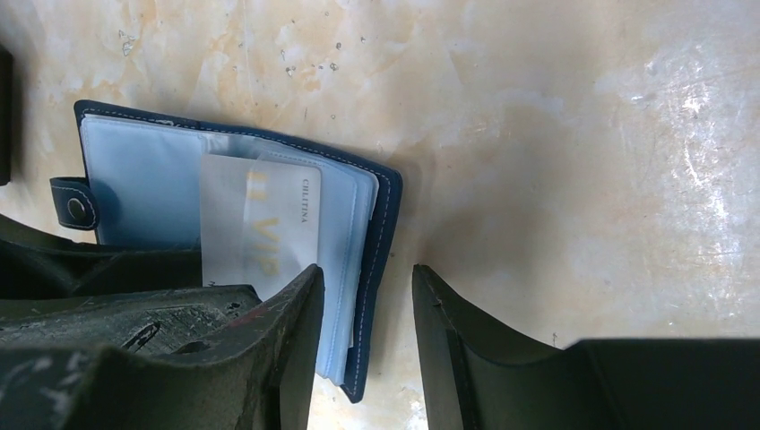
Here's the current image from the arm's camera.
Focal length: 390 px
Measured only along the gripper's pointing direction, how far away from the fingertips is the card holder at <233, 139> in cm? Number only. 5.0
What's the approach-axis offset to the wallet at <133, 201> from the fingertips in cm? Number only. 4.2
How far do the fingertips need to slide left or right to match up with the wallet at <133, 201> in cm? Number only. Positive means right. -11.2
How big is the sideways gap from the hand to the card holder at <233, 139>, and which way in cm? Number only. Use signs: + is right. -5.8
